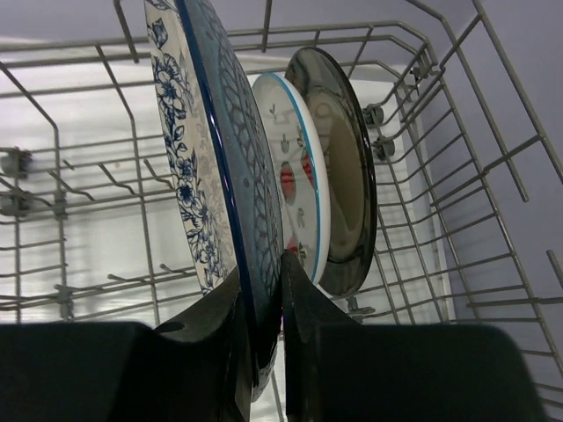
Input: Estimate the camera's range to the spot at pixel <180, 229>.
1: 42 centimeters
2: 76 centimeters
Output: 1
Input: Depth to the spot at pixel <236, 88>, please.
1: 3 centimeters
2: 6 centimeters
3: 11 centimeters
Output: 3
Input: How far away from the viewer does the spot at pixel <39, 203> sit?
1: 19 centimeters
2: 177 centimeters
3: 84 centimeters
4: 40 centimeters
Output: 4
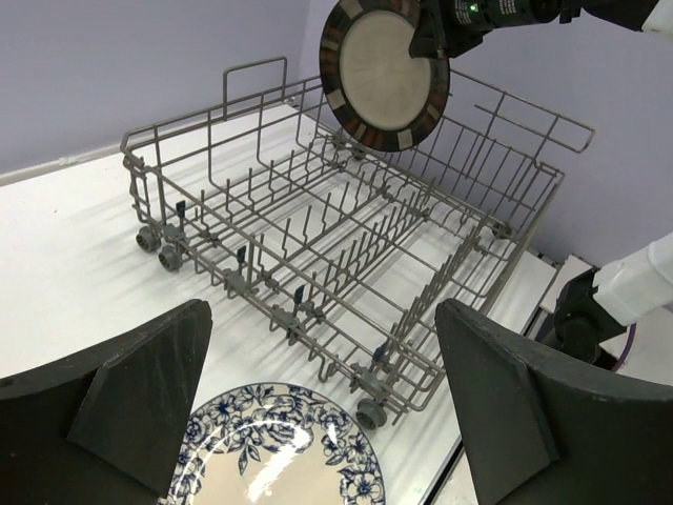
Input: Estimate the camera's range to the spot at pixel <38, 137>.
1: 64 centimeters
2: 96 centimeters
Output: 1
Input: Depth to the spot at pixel <449, 216>, please.
1: 125 centimeters
2: 79 centimeters
3: 49 centimeters
4: 199 centimeters
Output: 2
Input: How far away from the viewer does the spot at pixel <480, 302> sit?
1: 64 centimeters
2: 239 centimeters
3: 462 centimeters
4: 124 centimeters
Output: 1
